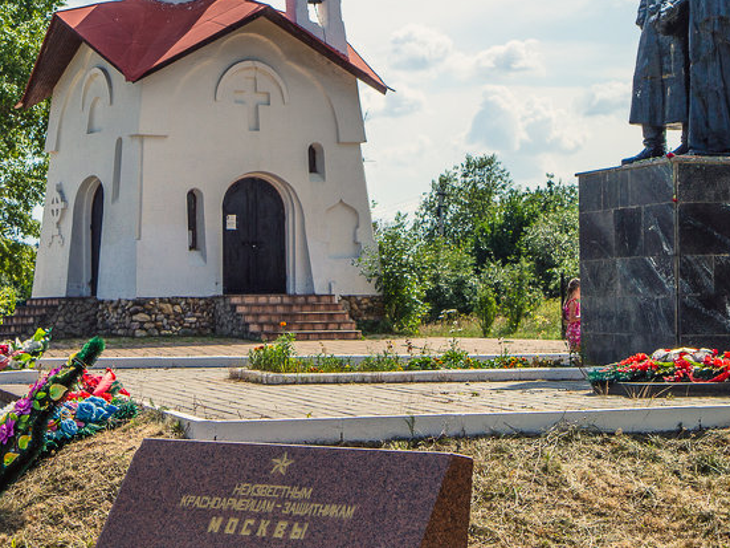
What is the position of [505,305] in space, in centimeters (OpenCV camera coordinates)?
(270, 60, 2669)

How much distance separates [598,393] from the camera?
1023 centimetres

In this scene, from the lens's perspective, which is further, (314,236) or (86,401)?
(314,236)

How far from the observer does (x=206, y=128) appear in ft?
84.6

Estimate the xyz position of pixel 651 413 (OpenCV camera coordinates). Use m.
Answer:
(1.71, 0.82, 8.35)

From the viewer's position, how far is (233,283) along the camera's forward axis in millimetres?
26254

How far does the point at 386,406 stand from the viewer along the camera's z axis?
31.5 feet

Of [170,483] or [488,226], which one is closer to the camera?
[170,483]

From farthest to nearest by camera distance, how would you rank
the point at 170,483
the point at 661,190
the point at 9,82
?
the point at 9,82 > the point at 661,190 > the point at 170,483

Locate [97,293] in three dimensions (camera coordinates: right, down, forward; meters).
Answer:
(-5.10, 0.37, 26.32)

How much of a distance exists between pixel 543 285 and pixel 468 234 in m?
15.1

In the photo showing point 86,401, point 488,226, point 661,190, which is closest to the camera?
point 86,401

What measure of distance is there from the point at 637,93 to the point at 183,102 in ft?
44.5

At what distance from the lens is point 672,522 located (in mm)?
7085

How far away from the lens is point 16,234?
114 ft

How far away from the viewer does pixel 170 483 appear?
6843 millimetres

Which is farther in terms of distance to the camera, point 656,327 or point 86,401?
point 656,327

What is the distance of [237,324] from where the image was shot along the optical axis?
968 inches

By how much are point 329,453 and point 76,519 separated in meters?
1.71

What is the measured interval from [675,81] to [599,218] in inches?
58.6

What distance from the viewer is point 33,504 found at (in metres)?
7.76

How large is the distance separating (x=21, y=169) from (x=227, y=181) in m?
10.3

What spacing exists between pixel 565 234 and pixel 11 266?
2085 cm
